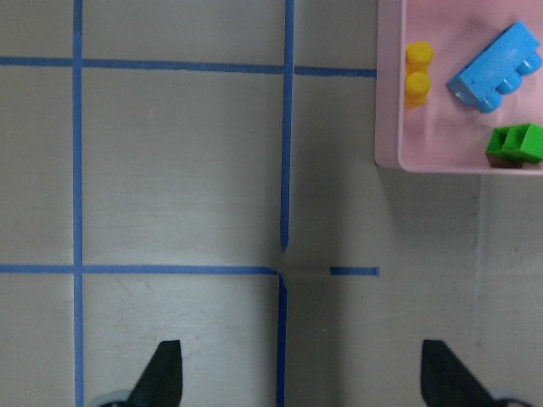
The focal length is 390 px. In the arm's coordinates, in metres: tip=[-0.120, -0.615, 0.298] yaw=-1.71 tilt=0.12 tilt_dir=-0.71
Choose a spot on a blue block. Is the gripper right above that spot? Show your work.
Blue block: at (493, 75)
Where the gripper would land: (270, 249)
Error right in the picture ≈ 0.246 m
Error up in the picture ≈ 0.189 m
Picture right, in the arm's axes = (cos(yaw), sin(yaw)) = (cos(-1.71), sin(-1.71)) = (-0.139, -0.990)
Picture up, in the arm's axes = (-sin(yaw), cos(yaw)) = (0.990, -0.139)
Move = error right × picture right + error up × picture up = 0.246 × (-0.139, -0.990) + 0.189 × (0.990, -0.139) = (0.153, -0.270) m
Goal = tip + move = (-0.120, -0.615) + (0.153, -0.270) = (0.033, -0.885) m
Length of the move = √(0.153² + (-0.270)²) = 0.310 m
Lined up (within 0.02 m)? 0.310 ≥ 0.02, so no
